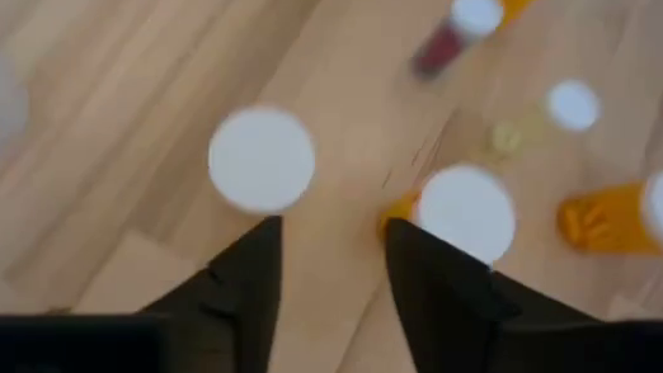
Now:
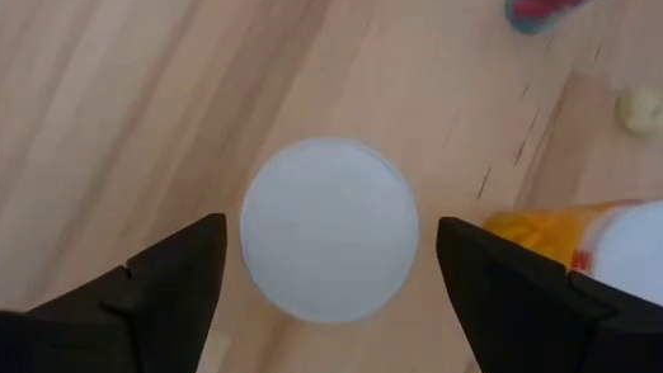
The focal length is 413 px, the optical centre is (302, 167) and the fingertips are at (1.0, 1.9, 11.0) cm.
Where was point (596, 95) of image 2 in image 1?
[471, 125]
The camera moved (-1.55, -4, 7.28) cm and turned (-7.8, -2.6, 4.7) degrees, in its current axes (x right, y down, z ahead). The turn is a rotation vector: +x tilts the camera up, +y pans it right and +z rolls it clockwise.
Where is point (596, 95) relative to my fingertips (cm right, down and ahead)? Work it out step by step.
In image 1: (471, 125)
Lens distortion: small
With the camera's turn undone = (471, 125) rotated by (7.8, 2.6, -4.7) degrees = (492, 50)
Parallax in x = 492 − 596 = -104 px
Pixels from centre = 492 − 302 = 190 px
Depth = (focal length × move right − pixels from centre × move ahead) ÷ parallax = (413 × (-1.55) − 190 × 7.28) ÷ (-104) = (-640.15 − 1383.2) ÷ (-104) = -2023.35 ÷ (-104) = 19.5 cm
Right of the camera ≈ 14.1 cm
Down from the camera ≈ -3.4 cm
From the fingertips = (right, down, depth) − fingertips = (14.1, -3.4, 19.5) − (1.0, 1.9, 11.0) = (13.1, -5.3, 8.5) cm
Between the fingers? no
